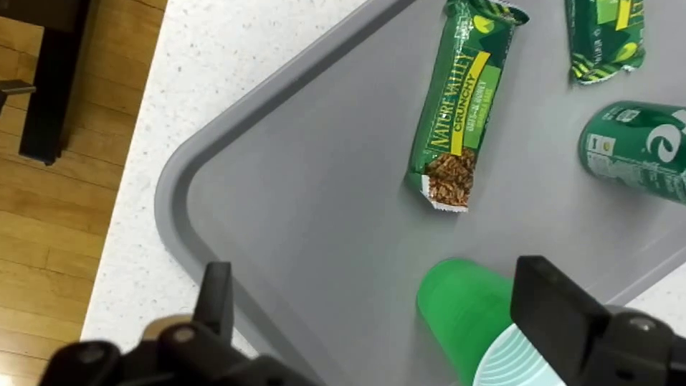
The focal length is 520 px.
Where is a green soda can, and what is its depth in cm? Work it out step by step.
Location: (644, 152)
Edge pixels: (651, 193), (661, 104)
Size in the image = √((661 - 651)² + (193 - 104)²) = 90 px
Physical size ≈ 5.6 cm
Distance from the camera = focal length · physical size / size in the image = 520 · 5.6 / 90 = 32.4 cm
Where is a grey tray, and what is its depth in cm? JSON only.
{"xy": [299, 184], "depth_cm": 36.2}
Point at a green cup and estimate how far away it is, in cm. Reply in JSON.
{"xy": [457, 308], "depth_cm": 33.8}
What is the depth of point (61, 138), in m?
1.115
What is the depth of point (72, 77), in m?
1.075
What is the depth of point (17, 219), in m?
1.204
